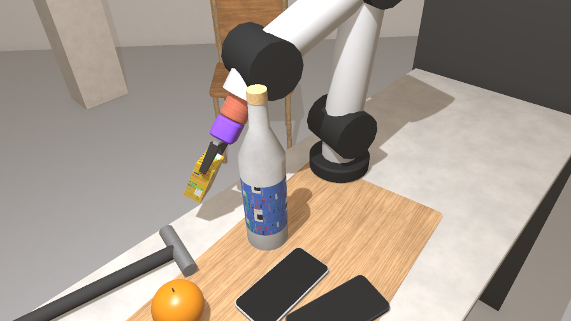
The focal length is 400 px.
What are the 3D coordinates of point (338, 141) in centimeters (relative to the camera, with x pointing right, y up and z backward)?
(10.3, 3.8, -77.9)

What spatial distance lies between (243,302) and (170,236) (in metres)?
0.19

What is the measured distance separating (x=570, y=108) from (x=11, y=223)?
2355mm

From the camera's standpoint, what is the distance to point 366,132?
0.81 meters

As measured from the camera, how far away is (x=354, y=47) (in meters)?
0.71

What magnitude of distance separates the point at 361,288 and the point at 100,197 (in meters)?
1.85

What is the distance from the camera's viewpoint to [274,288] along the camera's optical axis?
25.26 inches

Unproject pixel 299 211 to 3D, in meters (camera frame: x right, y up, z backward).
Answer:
(0.028, -0.102, -0.790)

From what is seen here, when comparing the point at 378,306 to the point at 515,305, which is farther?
the point at 515,305

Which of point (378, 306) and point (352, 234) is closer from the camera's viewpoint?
point (378, 306)

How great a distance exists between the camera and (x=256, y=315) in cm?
60.4

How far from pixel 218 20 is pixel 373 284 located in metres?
1.91

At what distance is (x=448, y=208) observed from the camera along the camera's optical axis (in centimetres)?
78.8

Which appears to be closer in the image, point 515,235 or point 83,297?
point 83,297

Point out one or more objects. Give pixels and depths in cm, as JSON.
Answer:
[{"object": "hammer", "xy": [119, 278], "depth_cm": 64.9}, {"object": "phone", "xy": [281, 287], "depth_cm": 64.2}, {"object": "bottle", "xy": [263, 176], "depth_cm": 61.0}, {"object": "box", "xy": [202, 179], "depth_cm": 69.2}]

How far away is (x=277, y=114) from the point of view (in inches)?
108.52

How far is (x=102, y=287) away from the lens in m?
0.64

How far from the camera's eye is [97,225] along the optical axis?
195.5 centimetres
